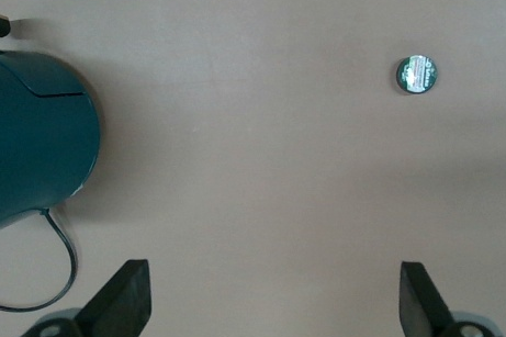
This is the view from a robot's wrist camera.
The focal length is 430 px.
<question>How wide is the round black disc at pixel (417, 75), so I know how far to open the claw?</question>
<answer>5.4 centimetres</answer>
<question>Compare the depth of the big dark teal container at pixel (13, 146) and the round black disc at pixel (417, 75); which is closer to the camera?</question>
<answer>The big dark teal container</answer>
